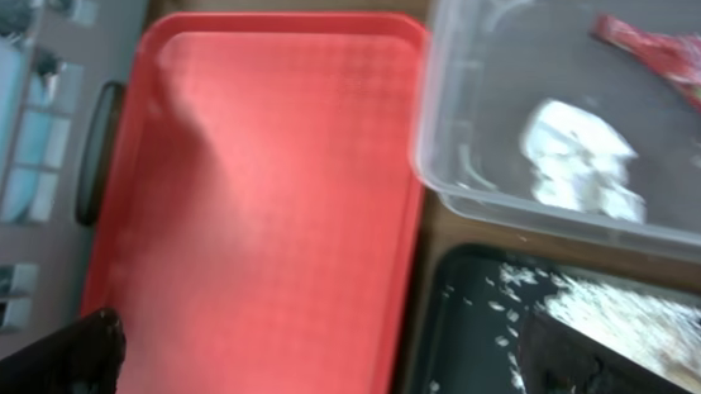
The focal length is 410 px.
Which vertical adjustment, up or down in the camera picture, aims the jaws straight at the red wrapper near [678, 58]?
Up, toward the red wrapper near [678, 58].
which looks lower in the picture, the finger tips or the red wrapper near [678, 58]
The finger tips are lower in the picture.
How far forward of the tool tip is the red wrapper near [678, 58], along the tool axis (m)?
I'd say 0.196 m.
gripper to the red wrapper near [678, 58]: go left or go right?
Right, that's it.
